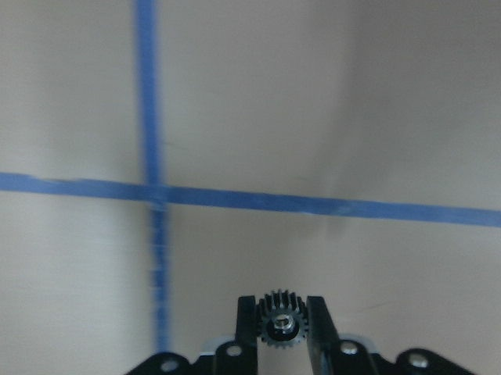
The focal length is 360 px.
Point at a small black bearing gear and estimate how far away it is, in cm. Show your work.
Location: (282, 312)
Endpoints: (258, 320), (306, 317)
Size in the image = sqrt((306 - 258)**2 + (320 - 317)**2) = 48 px
Real size ~ 1.9 cm
Distance = focal length * real size / size in the image = 360 * 1.9 / 48 = 14.2 cm
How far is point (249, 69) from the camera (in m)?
0.18
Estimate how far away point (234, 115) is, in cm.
18.8
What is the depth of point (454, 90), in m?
0.19
